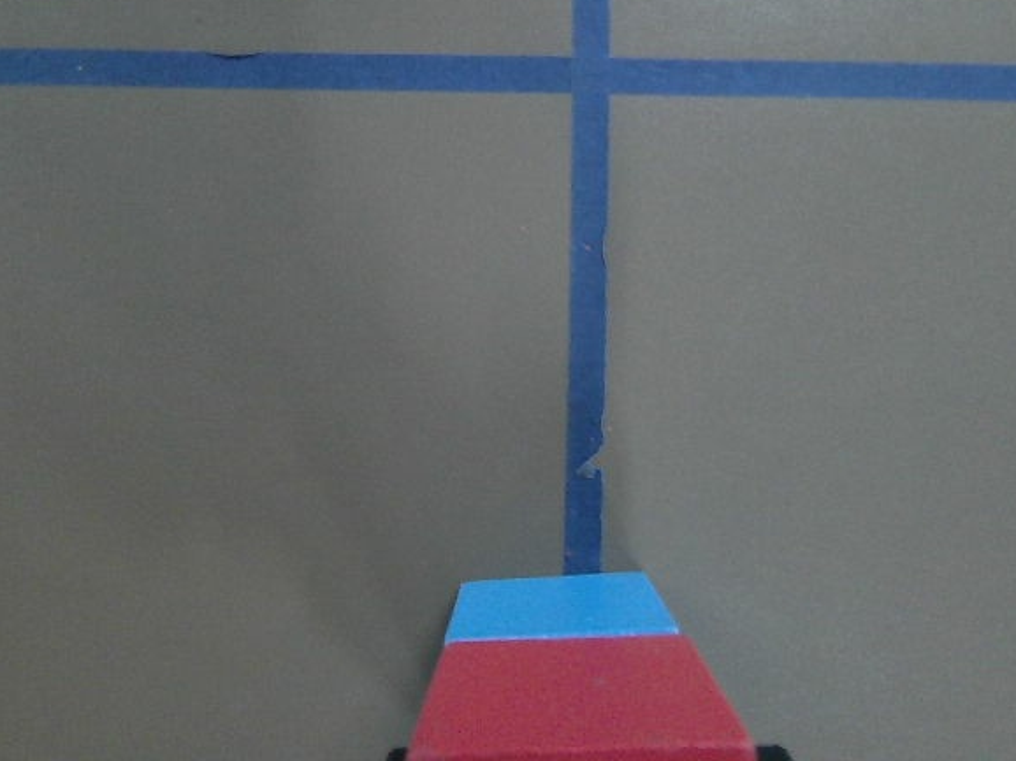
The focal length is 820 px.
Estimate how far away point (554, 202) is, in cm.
21.7
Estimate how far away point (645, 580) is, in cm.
20.3
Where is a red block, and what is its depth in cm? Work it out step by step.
Position in the image: (640, 698)
Edge pixels: (428, 697), (725, 697)
Size in the image = 725 - 428 = 297 px
Real size ≈ 5.0 cm
Distance = focal length × real size / size in the image = 820 × 5.0 / 297 = 13.8 cm
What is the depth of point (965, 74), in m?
0.220
